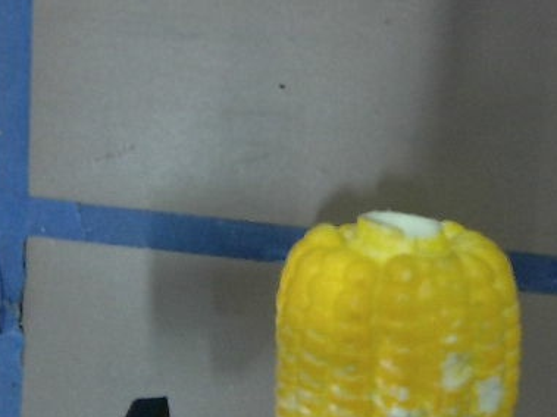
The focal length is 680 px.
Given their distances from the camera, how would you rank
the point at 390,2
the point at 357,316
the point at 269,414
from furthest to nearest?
the point at 269,414 > the point at 390,2 > the point at 357,316

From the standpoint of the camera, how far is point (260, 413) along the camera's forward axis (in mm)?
183

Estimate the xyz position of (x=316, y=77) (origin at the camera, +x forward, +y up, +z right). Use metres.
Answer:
(0.161, 0.032, 0.009)

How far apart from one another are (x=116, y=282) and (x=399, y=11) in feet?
0.320

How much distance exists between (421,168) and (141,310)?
80 millimetres

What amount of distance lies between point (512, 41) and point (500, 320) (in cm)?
6.7

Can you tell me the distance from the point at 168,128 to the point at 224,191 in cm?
2.1

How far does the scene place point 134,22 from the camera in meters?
0.162

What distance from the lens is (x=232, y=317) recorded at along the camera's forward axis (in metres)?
0.178

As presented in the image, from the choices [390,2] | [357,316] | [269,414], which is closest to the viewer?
[357,316]

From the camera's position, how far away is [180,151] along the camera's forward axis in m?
0.169

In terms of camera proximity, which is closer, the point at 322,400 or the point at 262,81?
the point at 322,400

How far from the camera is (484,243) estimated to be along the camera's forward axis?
140mm

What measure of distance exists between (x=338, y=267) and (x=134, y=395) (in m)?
0.080

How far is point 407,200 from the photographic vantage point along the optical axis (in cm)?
16.7

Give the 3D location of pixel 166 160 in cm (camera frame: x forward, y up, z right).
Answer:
(16.9, 1.2, -2.7)

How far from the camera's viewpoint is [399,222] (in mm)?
143

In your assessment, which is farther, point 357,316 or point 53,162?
point 53,162

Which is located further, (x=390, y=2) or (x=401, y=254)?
(x=390, y=2)

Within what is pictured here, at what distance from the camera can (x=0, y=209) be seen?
17.6 centimetres

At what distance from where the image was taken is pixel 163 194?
6.75 inches

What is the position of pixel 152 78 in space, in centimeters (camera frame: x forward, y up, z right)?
(16.5, 3.1, -3.0)
